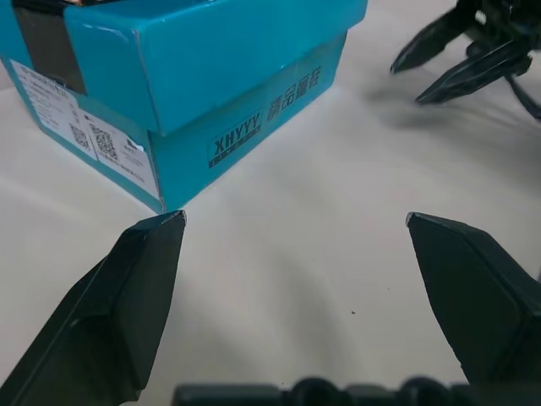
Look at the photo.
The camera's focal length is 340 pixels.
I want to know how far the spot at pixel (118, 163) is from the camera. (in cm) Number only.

18

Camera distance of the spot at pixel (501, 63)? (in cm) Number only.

22

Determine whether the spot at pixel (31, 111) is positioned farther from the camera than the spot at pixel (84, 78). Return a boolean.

True

